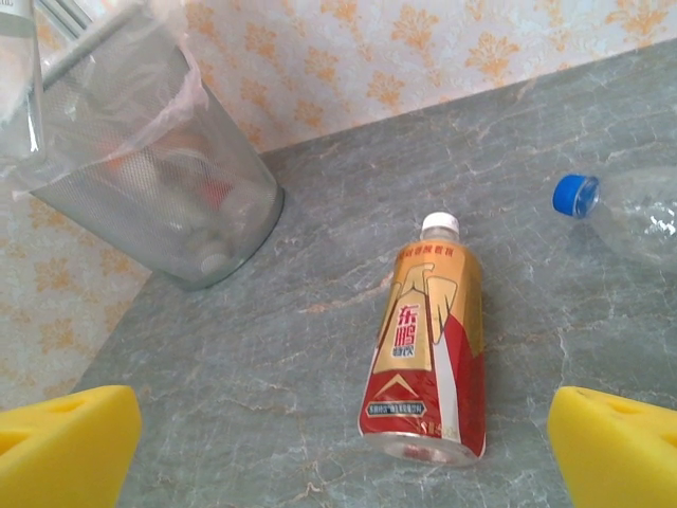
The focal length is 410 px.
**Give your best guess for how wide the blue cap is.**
About 2.7 centimeters.

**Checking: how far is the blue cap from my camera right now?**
About 28.6 centimeters.

